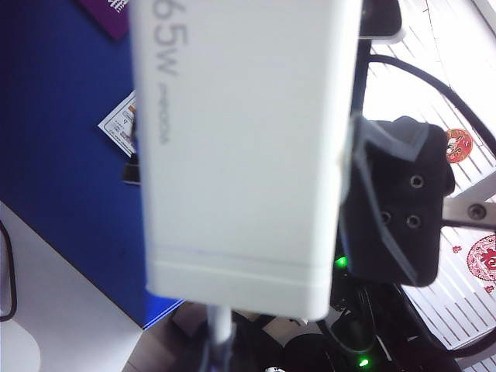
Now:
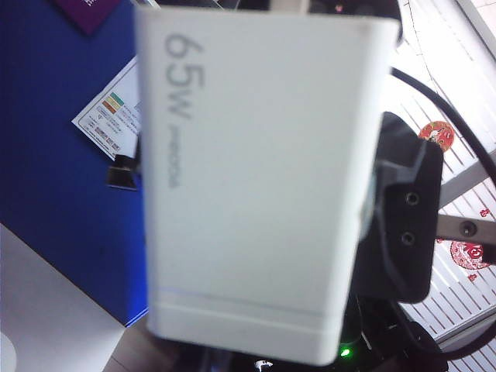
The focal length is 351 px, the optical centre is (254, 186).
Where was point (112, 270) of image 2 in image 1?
[132, 272]
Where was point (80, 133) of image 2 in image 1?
[106, 137]
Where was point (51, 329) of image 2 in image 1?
[72, 330]
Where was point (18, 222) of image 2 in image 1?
[42, 223]
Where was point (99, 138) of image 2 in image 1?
[124, 142]
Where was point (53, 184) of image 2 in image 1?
[78, 187]
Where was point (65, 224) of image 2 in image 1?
[87, 226]
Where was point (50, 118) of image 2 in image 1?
[77, 122]
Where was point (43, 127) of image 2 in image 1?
[70, 131]
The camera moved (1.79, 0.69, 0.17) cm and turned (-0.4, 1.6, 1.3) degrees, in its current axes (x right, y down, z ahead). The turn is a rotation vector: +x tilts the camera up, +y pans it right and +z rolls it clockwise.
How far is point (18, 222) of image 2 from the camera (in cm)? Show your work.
Same point in image 1: (42, 223)
Lens distortion: small
With the camera's turn undone = (42, 223) rotated by (0.4, -1.6, -1.3) degrees = (29, 226)
Parallax in x = 29 − 18 = 11 px
Pixels from centre = 29 − 254 = -225 px
Depth = (focal length × move right − pixels from centre × move ahead) / parallax = (351 × 1.79 − (-225) × 0.17) / 11 = (628.29 − (-38.25)) / 11 = 666.54 / 11 = 60.6 cm
